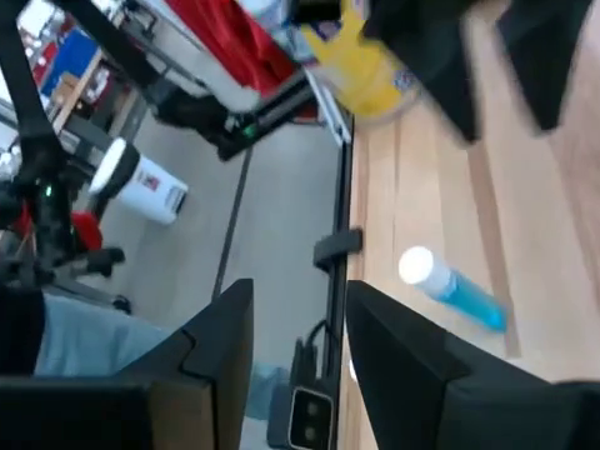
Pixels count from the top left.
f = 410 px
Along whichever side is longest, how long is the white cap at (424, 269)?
Approximately 3.2cm.
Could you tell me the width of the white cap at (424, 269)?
My estimate is 2.0cm.
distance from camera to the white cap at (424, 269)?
Approximately 23.1cm.
